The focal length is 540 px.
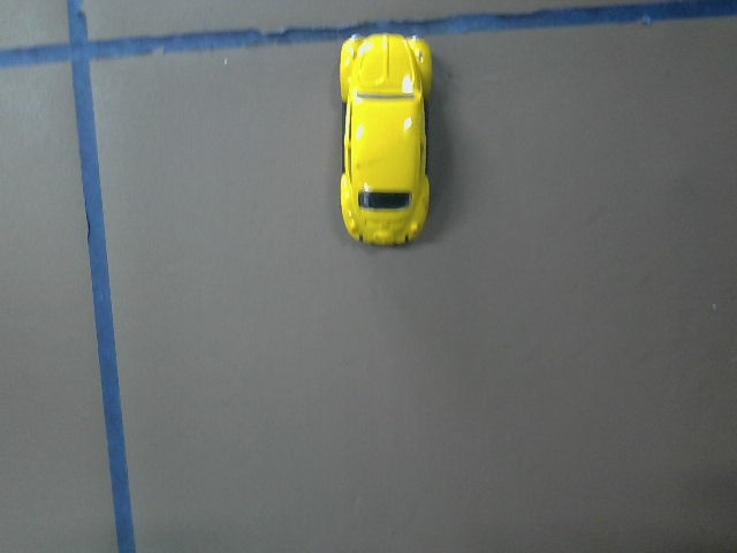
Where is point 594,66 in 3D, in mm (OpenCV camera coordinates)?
(123, -117, 292)

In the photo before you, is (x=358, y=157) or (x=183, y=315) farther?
(x=183, y=315)

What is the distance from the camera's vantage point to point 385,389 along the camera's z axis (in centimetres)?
30.3

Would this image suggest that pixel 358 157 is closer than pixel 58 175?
Yes

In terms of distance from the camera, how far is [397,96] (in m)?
0.263

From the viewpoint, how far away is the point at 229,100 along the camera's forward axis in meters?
0.295

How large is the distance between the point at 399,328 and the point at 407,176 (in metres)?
0.088

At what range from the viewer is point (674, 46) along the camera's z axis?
291mm

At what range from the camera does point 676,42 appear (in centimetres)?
29.1

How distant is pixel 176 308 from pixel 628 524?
0.936 feet

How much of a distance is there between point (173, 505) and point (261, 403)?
0.260 feet

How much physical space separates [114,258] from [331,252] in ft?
0.399

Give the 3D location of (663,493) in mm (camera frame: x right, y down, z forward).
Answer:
(168, 122, 305)

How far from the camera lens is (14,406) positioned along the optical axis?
30.7 centimetres

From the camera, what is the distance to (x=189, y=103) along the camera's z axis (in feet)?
0.970

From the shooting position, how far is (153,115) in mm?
296

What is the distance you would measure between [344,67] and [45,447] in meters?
0.272

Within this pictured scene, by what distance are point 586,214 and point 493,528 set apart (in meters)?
0.185

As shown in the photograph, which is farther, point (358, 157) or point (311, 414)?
point (311, 414)

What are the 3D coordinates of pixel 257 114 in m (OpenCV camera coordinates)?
(-0.062, -0.091, 0.296)

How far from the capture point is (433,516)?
307 mm
